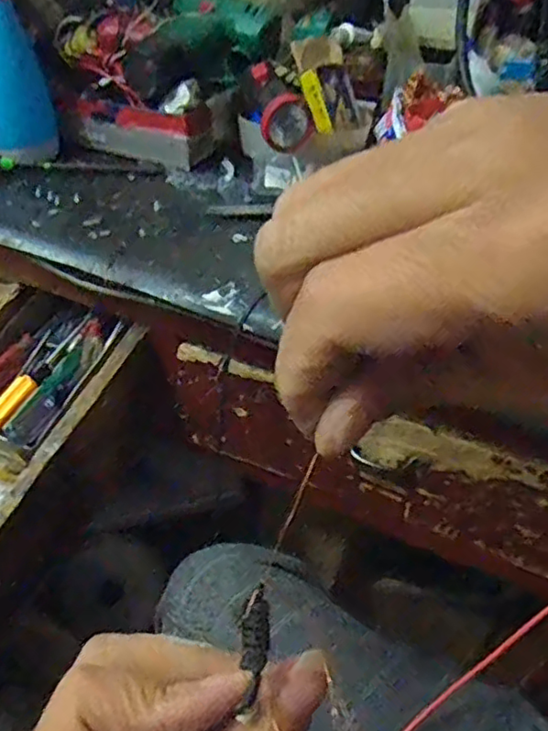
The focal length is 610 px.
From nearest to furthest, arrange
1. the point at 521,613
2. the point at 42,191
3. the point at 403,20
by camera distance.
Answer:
1. the point at 521,613
2. the point at 42,191
3. the point at 403,20

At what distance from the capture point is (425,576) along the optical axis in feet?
1.337

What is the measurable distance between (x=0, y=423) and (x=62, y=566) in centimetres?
13.6

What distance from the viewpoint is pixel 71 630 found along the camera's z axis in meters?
0.447

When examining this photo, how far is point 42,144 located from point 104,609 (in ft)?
1.542

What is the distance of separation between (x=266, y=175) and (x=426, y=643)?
43.4cm

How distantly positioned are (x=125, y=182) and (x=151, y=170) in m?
0.035

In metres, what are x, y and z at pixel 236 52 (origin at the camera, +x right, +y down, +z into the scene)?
(-0.042, -0.323, 0.687)

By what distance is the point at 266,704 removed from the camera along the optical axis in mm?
149

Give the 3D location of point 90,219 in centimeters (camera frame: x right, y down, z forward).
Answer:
(-16.5, -12.7, 55.2)

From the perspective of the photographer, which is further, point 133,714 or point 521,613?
point 521,613

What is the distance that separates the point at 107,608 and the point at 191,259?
0.962 ft

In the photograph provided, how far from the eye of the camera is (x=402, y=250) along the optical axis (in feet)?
0.405

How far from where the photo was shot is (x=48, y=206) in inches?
22.45

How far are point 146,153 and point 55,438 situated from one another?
12.74 inches

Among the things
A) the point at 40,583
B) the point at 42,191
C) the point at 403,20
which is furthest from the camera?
the point at 403,20

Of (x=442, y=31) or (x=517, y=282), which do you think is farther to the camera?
(x=442, y=31)

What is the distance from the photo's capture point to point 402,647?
0.397 m

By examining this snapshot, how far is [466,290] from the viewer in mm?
117

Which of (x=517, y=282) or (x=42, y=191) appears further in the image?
(x=42, y=191)

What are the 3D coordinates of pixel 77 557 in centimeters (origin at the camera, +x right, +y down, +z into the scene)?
(-15.7, 15.3, 46.0)

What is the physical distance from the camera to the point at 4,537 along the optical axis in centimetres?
44.2

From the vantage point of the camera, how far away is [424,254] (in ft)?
0.395
